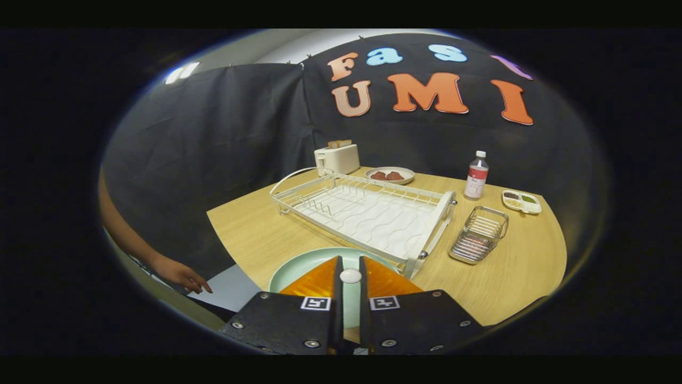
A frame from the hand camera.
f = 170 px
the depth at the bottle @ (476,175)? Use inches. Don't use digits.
fifteen inches
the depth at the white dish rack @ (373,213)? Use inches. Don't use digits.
eighteen inches
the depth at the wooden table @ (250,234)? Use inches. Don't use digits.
sixteen inches
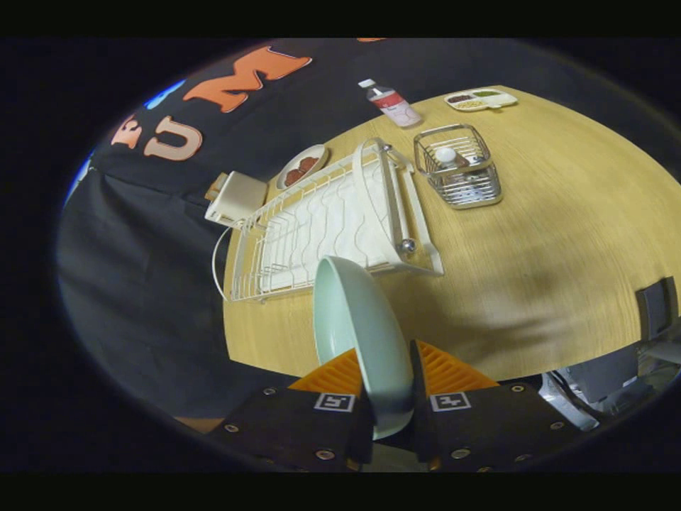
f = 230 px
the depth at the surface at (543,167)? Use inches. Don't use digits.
eight inches
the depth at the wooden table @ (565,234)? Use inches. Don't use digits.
seven inches
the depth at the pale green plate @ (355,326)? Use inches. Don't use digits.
four inches
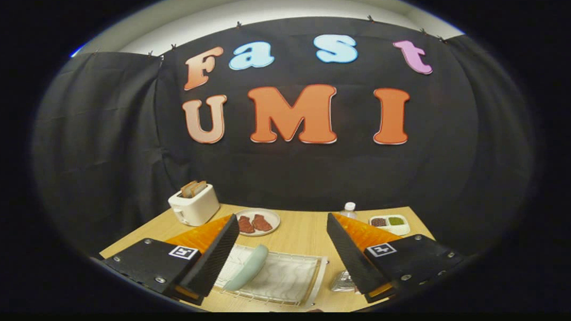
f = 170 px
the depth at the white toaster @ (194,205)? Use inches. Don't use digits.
twenty-two inches
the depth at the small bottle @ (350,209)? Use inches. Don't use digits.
nineteen inches
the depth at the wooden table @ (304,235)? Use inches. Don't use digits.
twenty-three inches
